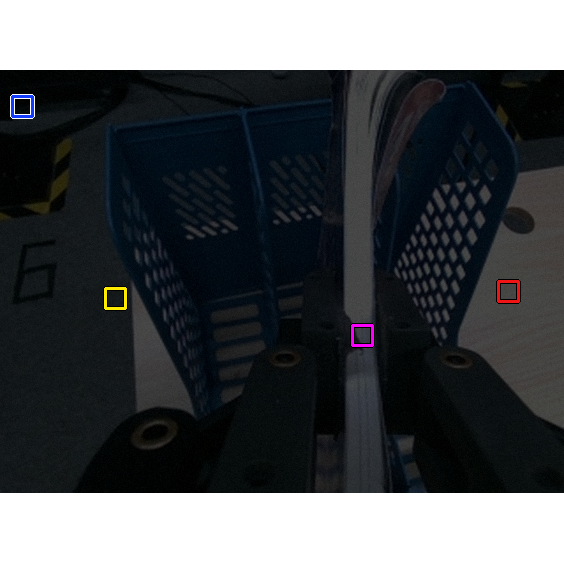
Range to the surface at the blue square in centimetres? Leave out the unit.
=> 160
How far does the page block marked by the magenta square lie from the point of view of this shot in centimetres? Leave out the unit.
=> 9
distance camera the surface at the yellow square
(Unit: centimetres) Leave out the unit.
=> 122
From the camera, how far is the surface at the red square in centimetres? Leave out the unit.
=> 49
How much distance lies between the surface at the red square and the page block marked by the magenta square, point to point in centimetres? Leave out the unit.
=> 49
